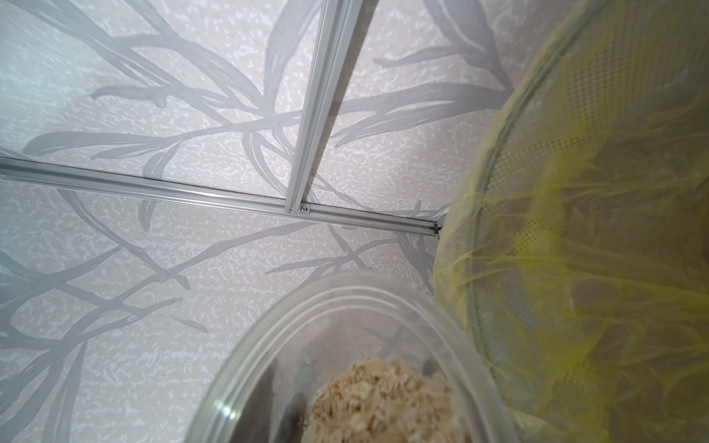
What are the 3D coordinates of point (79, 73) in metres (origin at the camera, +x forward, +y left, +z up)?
(0.312, 0.334, 0.176)

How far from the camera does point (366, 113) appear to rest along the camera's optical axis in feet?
1.195

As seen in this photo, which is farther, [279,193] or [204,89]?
[279,193]

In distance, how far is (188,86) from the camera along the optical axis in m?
0.328

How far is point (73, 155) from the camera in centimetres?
45.3

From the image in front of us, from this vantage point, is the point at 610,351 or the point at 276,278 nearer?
the point at 610,351

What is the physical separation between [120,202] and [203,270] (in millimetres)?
215

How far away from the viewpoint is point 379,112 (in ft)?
1.188

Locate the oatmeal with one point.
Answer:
[383,403]

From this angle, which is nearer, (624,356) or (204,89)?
(624,356)

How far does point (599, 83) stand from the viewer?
5.43 inches

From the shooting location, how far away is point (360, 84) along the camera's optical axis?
321 mm

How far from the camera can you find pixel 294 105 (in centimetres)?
35.4

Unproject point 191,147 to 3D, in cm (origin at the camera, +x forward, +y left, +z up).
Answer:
(43.6, 27.1, 12.4)

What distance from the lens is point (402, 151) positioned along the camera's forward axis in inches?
17.23

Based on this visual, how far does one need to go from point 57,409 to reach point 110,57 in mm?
514

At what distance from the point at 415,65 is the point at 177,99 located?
1.053ft

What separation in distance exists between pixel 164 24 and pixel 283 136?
181 millimetres
